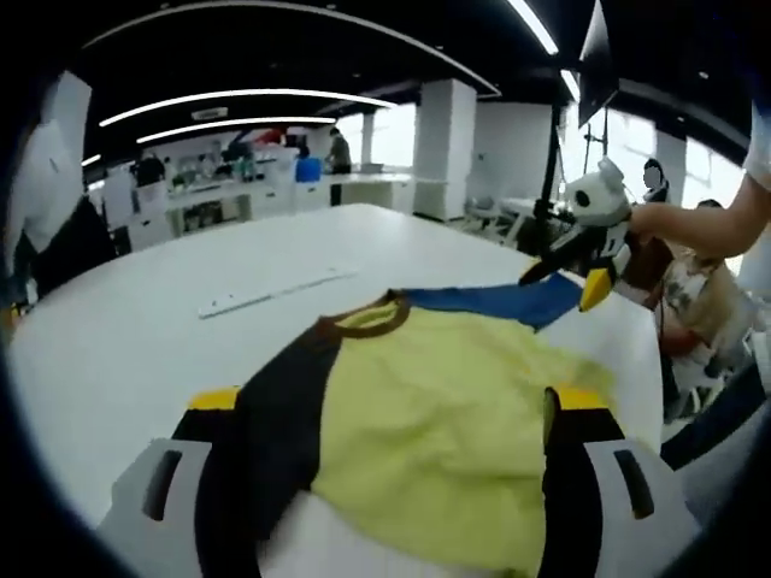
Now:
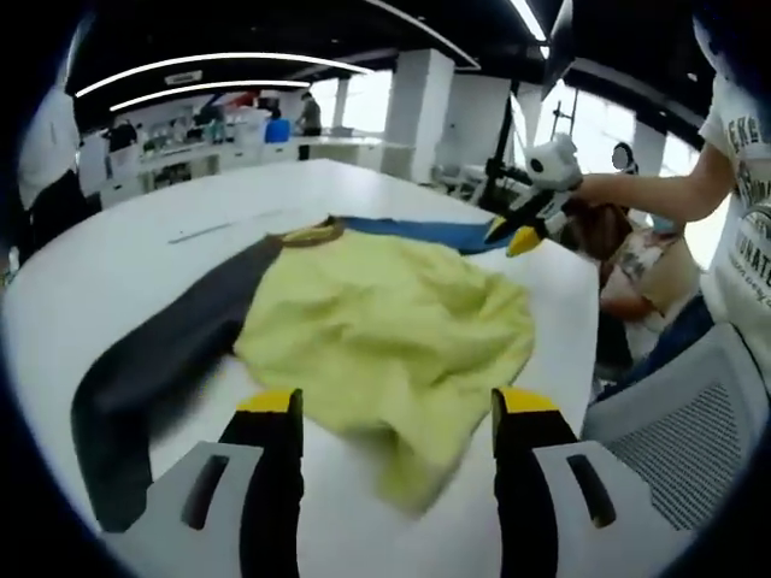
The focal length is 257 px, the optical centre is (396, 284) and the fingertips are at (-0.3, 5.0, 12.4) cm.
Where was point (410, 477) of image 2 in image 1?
out of view
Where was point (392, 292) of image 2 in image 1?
[479, 398]
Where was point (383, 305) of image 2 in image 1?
[473, 419]
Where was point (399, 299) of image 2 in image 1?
[489, 408]
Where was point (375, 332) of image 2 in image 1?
[475, 465]
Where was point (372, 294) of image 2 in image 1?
[458, 403]
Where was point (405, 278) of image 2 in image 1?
[489, 377]
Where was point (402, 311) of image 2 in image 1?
[496, 426]
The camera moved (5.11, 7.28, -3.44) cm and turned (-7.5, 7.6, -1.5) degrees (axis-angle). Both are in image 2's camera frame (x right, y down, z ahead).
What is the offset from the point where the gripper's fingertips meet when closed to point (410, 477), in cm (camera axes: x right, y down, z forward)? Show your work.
Match in image 1: out of view, so can't triangulate
Estimated depth ≈ 12.4 cm
Right of the camera ≈ 0.8 cm
Down from the camera ≈ 11.8 cm
From the fingertips = (right, down, depth) − fingertips = (0.8, 11.8, 12.4) − (-0.3, 5.0, 12.4) = (1.1, 6.8, 0.0) cm
Between the fingers? no
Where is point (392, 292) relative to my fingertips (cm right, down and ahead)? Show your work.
Match in image 1: (479, 398)
Lens distortion: too large to triangulate
Estimated depth ≈ 25.4 cm
Right of the camera = (x − centre x) × depth ÷ focal length = (392 − 396) × 25.4 ÷ 257 = -0.4 cm
Down from the camera = (y − centre y) × depth ÷ focal length = (292 − 284) × 25.4 ÷ 257 = 0.8 cm
From the fingertips = (right, down, depth) − fingertips = (-0.4, 0.8, 25.4) − (-0.3, 5.0, 12.4) = (-0.1, -4.2, 13.0) cm
Between the fingers? no
